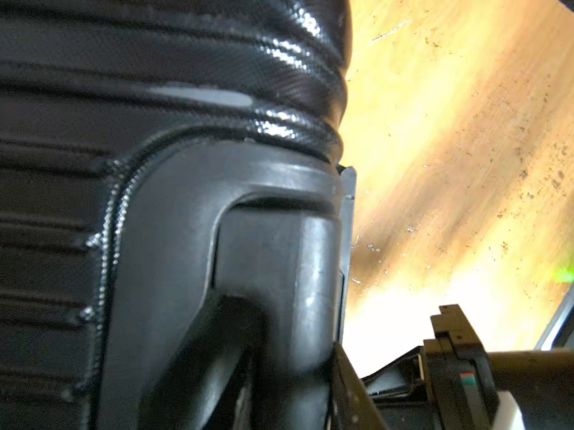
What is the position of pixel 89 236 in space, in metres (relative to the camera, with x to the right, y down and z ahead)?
(-0.052, 0.005, 0.062)

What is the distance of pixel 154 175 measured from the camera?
6.2 centimetres

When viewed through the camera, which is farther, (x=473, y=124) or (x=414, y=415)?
(x=473, y=124)

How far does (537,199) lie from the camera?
1.028ft

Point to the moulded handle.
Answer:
(271, 260)

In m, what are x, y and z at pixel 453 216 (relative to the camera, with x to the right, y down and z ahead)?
(0.205, 0.001, 0.302)

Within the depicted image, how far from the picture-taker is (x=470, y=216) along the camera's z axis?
0.997 ft

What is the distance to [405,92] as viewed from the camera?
0.302 m

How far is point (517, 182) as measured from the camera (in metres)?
0.312

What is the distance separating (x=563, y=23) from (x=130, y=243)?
21.53 inches

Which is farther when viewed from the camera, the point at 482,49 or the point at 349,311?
the point at 482,49

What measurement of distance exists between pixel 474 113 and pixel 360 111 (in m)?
0.149

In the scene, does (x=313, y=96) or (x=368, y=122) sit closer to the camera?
(x=313, y=96)

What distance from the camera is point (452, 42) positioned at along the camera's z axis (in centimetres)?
31.0

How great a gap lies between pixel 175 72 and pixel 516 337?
433 mm

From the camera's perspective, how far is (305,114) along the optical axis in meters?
0.064

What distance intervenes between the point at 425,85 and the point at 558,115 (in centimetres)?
18.6

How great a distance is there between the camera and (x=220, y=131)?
61mm
